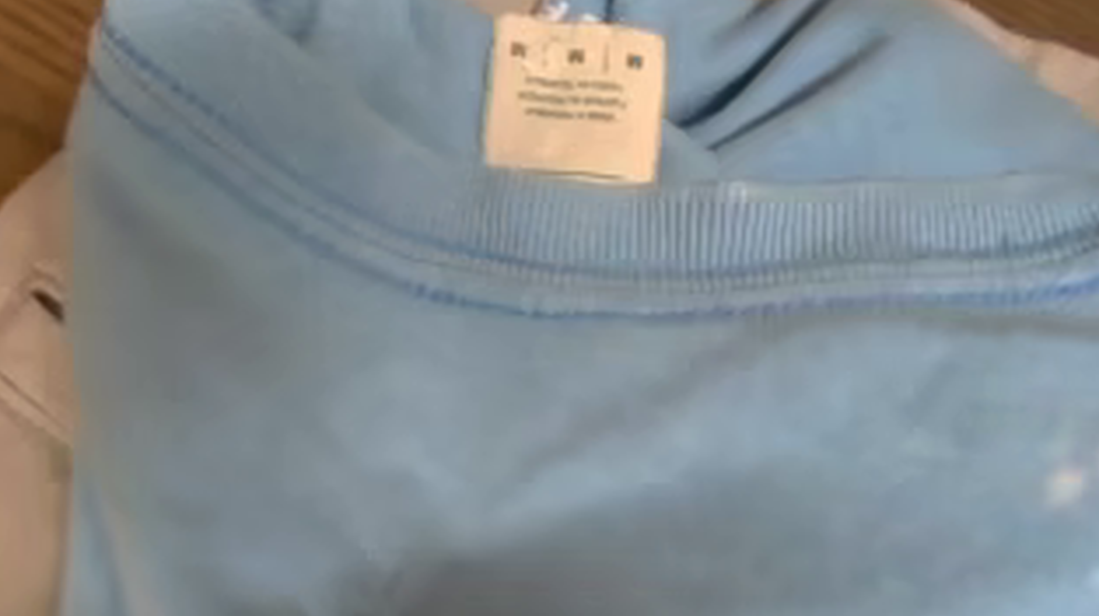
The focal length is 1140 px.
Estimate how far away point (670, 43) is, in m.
0.18
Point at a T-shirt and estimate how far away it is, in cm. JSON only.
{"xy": [733, 512], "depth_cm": 15.8}
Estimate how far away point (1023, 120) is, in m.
0.17
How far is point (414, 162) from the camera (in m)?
0.17
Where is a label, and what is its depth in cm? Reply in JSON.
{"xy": [575, 71], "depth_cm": 17.4}
